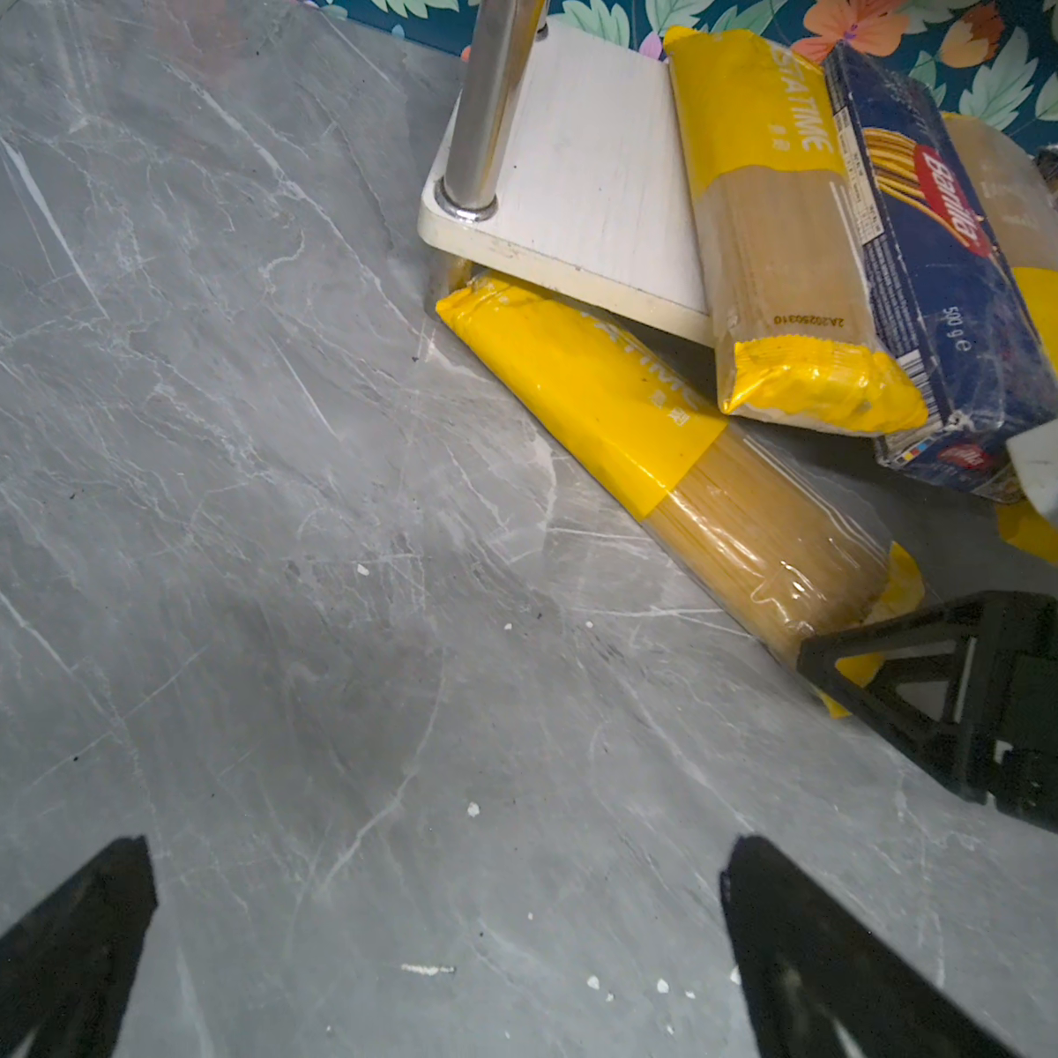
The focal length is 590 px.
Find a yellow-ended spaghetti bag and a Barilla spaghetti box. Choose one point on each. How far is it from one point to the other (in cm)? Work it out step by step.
Yellow-ended spaghetti bag: at (780, 556), depth ≈ 27.4 cm
Barilla spaghetti box: at (957, 332), depth ≈ 24.6 cm
Gap across the image ≈ 10.6 cm
Depth gap = 27.4 − 24.6 = 2.8 cm
Distance = √(gap across the image² + depth gap²) = √(10.6² + 2.8²) = 11.0 cm
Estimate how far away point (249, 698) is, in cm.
23.5
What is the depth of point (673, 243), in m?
0.30
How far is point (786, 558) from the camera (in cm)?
27.4
